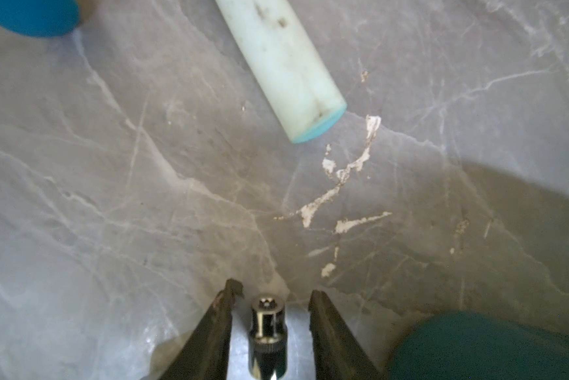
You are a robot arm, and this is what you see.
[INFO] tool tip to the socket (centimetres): 0.9
